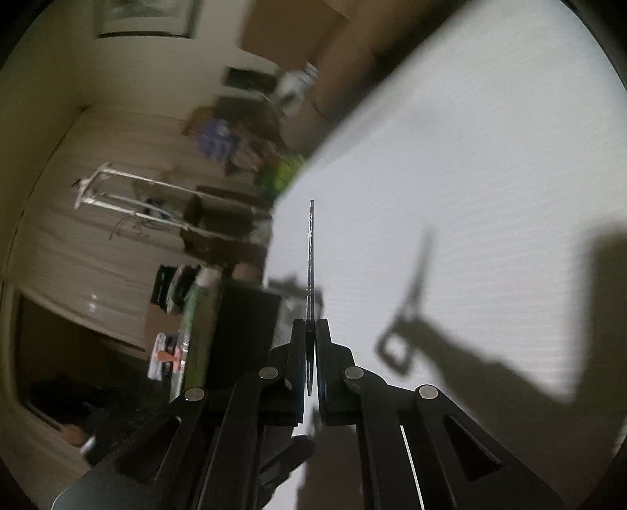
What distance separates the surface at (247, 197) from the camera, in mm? approximately 1428 millimetres
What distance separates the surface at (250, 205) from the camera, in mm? approximately 1383 millimetres
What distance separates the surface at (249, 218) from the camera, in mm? approximately 1626 millimetres
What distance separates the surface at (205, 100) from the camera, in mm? approximately 1528 millimetres
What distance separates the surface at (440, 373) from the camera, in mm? approximately 115 millimetres
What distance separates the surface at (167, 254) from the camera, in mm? approximately 1498 millimetres
